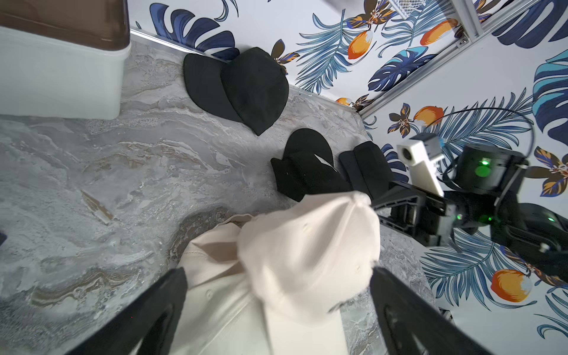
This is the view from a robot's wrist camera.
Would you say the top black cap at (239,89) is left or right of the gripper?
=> left
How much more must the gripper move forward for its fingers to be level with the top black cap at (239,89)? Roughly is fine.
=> 38 centimeters
